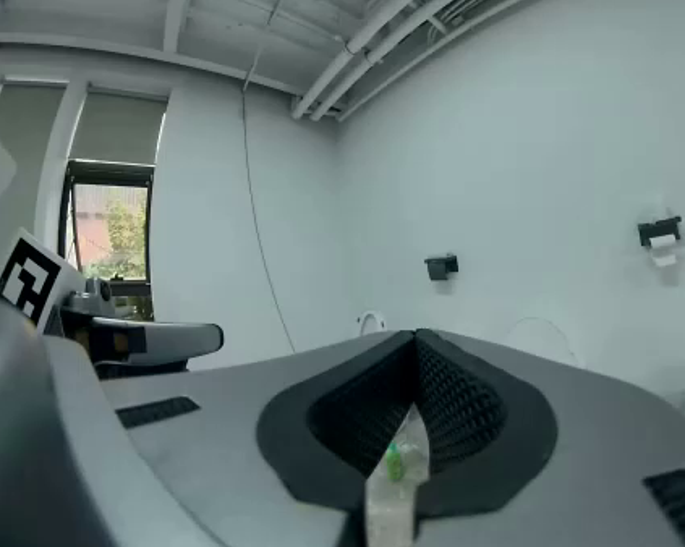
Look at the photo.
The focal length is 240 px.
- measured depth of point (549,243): 0.87 metres
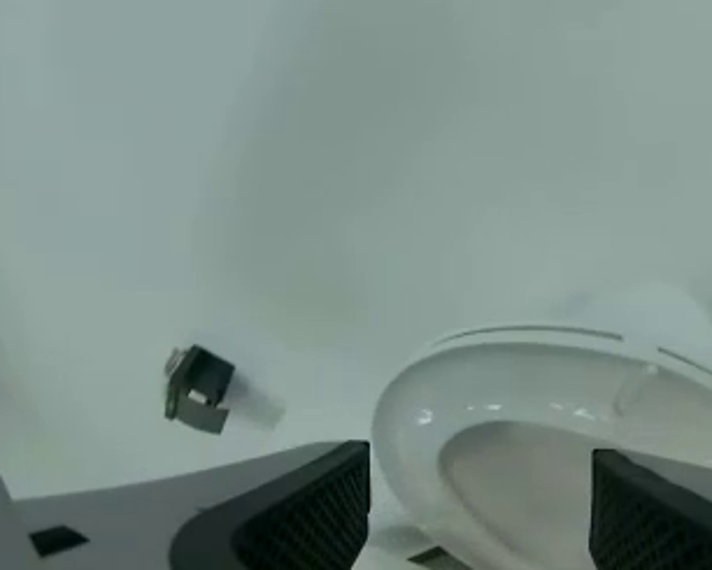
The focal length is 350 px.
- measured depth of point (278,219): 0.56 metres
